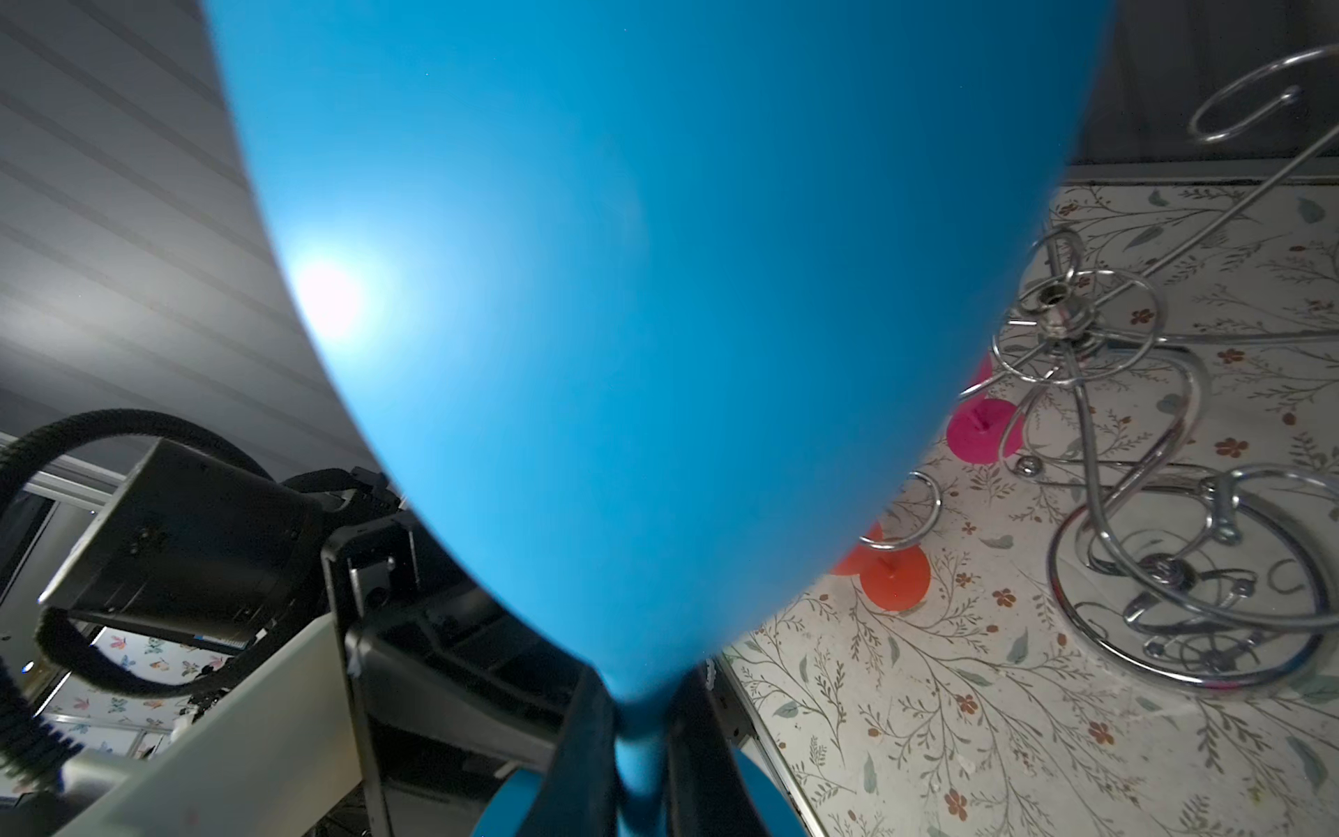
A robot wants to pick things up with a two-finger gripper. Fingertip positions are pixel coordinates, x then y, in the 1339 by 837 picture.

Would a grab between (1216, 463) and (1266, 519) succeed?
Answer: No

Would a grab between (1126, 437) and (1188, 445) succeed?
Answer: No

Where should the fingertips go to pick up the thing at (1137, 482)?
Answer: [[1113, 469], [1167, 491]]

